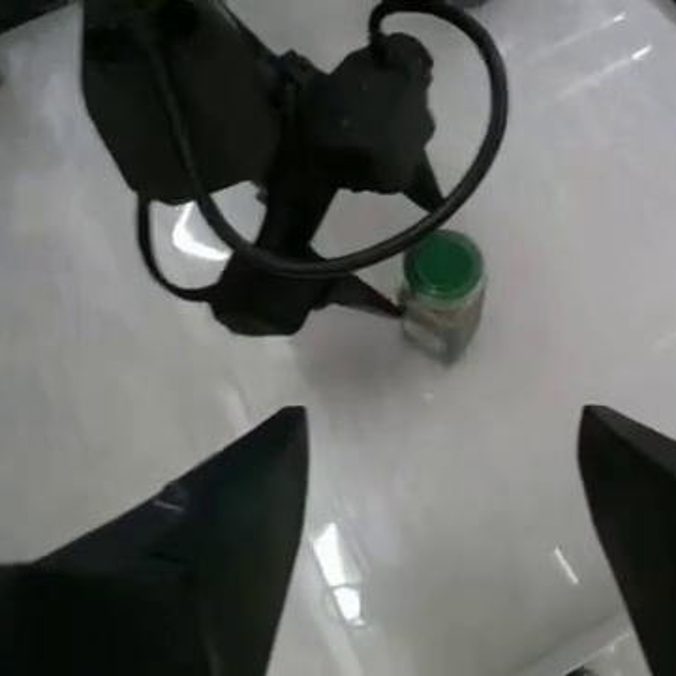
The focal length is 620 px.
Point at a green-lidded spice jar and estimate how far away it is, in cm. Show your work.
Location: (444, 290)
Endpoints: (400, 291), (482, 300)
Size in pixels = sqrt((482 - 400)**2 + (300 - 291)**2) = 82 px
Physical size ~ 4.6 cm
Distance = focal length * physical size / size in pixels = 620 * 4.6 / 82 = 34.8 cm
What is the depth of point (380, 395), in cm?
42.4
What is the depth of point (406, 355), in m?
0.43
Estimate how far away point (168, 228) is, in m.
0.48
